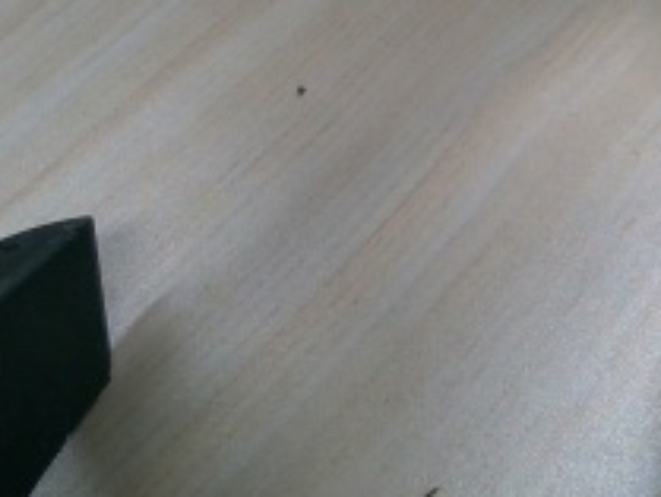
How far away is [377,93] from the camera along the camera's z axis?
0.115m

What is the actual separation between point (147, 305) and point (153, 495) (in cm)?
2.6

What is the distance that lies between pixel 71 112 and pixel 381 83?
0.052 metres

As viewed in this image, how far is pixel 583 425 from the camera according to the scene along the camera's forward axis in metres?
0.093

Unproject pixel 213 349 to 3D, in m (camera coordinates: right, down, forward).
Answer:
(-0.016, 0.014, 0.100)

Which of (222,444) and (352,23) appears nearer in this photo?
(222,444)

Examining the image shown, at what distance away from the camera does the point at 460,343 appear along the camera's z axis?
9.8 centimetres

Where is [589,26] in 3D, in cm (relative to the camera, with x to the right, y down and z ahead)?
(4.7, -4.0, 11.8)

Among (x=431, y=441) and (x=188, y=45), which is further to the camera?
(x=188, y=45)

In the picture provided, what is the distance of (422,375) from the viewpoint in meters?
0.097

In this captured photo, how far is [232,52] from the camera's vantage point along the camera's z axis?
12.0cm

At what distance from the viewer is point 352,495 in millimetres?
91

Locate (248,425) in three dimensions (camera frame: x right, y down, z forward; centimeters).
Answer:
(-1.1, 2.4, 9.6)

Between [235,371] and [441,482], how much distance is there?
3.2 cm

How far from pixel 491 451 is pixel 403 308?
0.023m

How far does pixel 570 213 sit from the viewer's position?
10.5 centimetres

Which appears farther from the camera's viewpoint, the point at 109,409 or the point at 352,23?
the point at 352,23

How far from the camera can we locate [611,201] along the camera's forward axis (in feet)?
0.345

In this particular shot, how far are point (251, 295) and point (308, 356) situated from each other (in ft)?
0.041

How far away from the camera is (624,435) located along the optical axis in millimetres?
92
